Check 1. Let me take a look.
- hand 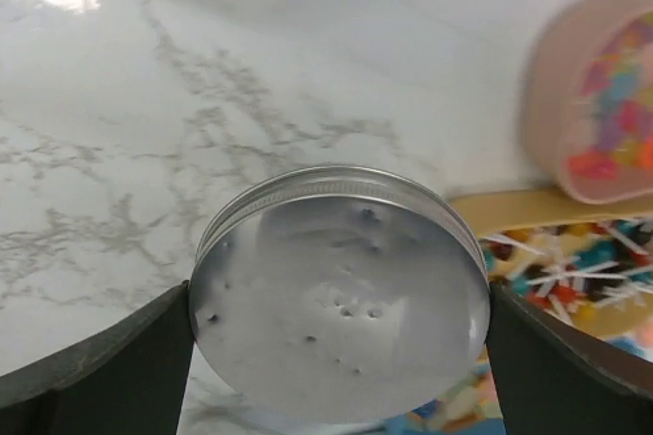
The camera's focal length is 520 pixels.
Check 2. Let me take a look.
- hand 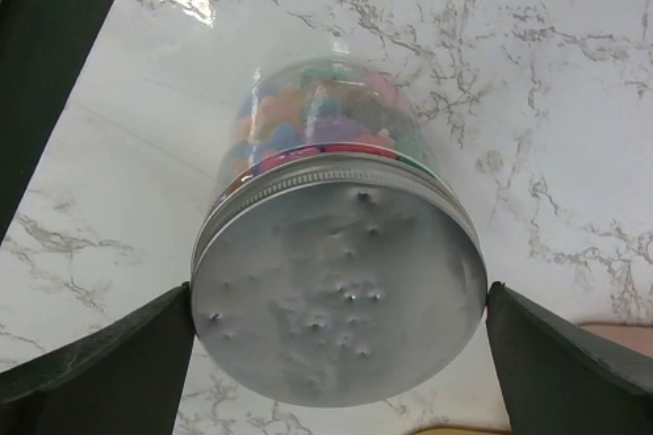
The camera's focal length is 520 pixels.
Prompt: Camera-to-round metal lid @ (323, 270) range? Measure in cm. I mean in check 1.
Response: 13.6 centimetres

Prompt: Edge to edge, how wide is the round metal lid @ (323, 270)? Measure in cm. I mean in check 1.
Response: 8.1 centimetres

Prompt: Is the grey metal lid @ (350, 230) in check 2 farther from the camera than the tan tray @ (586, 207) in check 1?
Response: No

